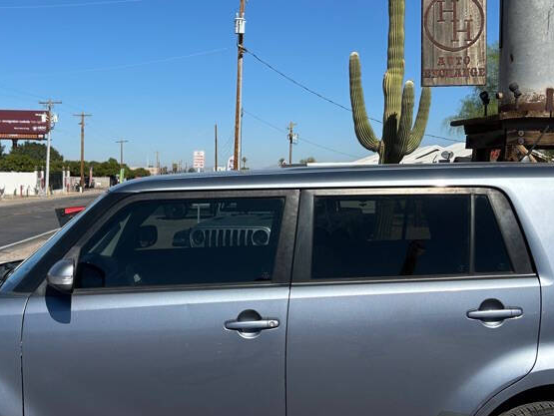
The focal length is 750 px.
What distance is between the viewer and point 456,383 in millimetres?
3261

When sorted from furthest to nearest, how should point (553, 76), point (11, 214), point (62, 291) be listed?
1. point (11, 214)
2. point (553, 76)
3. point (62, 291)

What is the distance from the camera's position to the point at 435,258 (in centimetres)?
341

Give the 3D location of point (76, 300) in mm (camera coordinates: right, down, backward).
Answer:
(-890, 412, -3288)

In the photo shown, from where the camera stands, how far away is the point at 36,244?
736 inches

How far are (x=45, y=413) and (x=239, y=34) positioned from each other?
28045mm

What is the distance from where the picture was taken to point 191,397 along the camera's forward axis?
3.22 m

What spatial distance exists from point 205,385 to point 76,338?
23.4 inches

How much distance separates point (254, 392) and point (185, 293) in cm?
52

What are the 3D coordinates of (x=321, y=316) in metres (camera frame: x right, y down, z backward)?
(0.19, 0.47, -3.24)

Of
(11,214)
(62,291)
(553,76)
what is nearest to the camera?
(62,291)

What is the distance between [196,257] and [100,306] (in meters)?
0.54

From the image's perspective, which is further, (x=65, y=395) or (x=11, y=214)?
(x=11, y=214)

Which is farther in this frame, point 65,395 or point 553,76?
point 553,76

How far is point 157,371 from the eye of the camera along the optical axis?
3.22 metres

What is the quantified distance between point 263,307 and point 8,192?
7850 centimetres

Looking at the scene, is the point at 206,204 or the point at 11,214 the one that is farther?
the point at 11,214

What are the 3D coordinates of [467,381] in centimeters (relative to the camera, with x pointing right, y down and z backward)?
(81, 74, -326)

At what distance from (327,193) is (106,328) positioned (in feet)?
3.79

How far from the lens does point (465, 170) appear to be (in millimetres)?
3492

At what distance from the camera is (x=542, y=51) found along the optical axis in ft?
24.2

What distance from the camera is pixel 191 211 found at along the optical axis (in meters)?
3.60

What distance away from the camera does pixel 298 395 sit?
3235 millimetres
